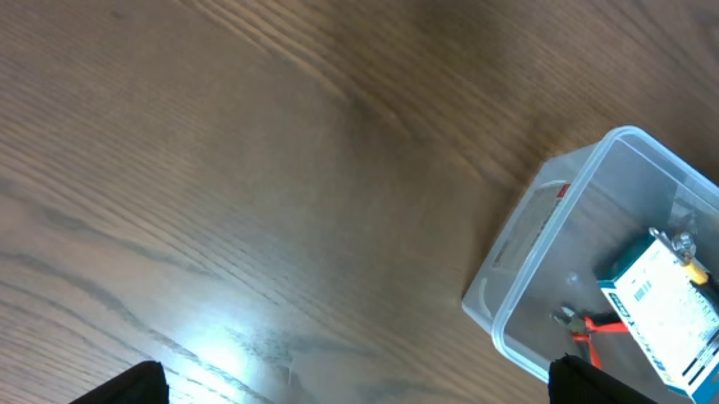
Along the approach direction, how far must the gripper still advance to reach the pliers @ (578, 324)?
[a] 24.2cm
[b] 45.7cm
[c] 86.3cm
[a] 24.2cm
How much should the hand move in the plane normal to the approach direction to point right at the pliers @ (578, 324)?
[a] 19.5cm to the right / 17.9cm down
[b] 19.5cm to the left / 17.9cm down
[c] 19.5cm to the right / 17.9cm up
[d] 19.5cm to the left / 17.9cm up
[a] 19.5cm to the right / 17.9cm down
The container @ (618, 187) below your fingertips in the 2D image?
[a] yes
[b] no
[b] no
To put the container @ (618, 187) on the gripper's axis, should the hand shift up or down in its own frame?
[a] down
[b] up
[a] down
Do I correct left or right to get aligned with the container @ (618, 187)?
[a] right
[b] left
[a] right
